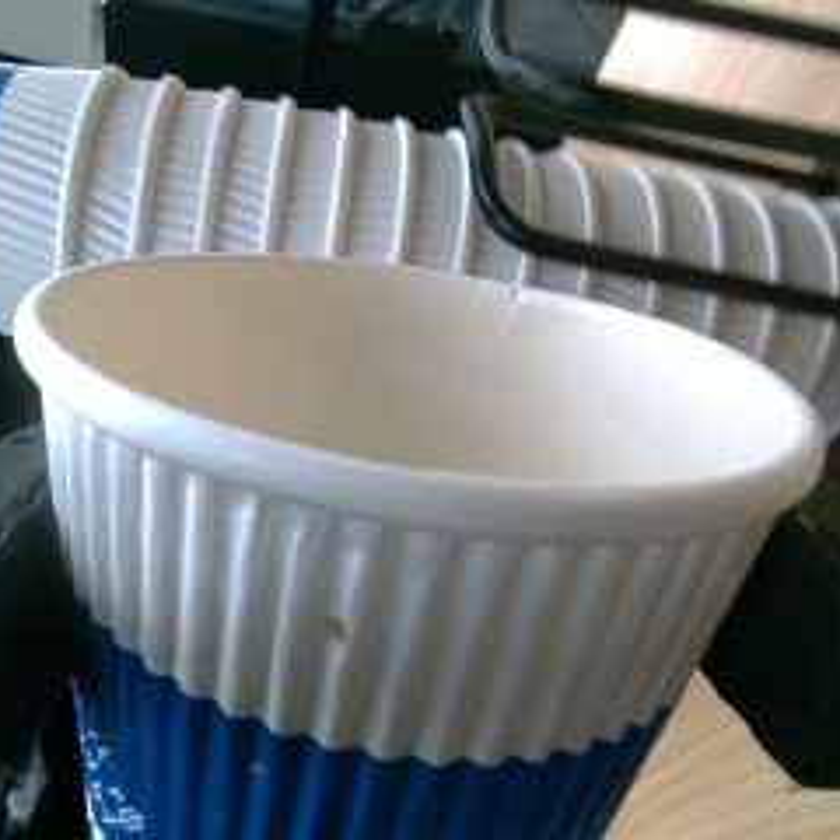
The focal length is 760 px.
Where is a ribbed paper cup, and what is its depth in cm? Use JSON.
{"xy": [428, 484], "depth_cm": 4.7}
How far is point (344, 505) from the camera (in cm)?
4.7
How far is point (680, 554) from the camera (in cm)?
5.3
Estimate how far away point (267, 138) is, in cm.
18.1
